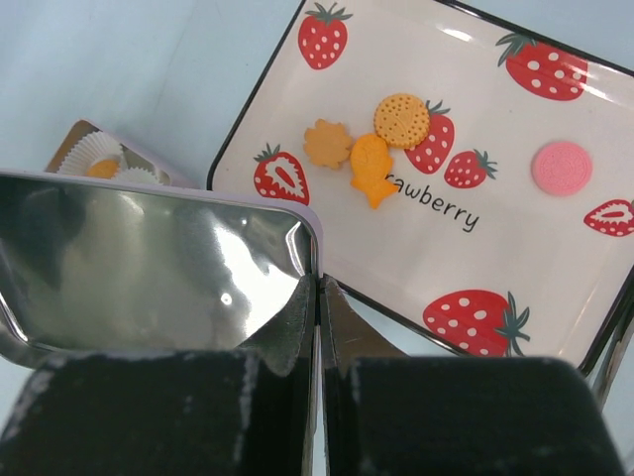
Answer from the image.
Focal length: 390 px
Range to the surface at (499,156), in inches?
Estimated at 12.9 in.
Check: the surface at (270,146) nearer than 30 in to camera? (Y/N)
Y
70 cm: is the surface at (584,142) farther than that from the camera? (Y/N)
N
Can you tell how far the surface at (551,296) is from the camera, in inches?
12.3 in, roughly.
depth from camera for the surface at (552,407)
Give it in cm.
It's 3.2 cm away.
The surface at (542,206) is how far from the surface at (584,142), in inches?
It comes to 2.5 in.
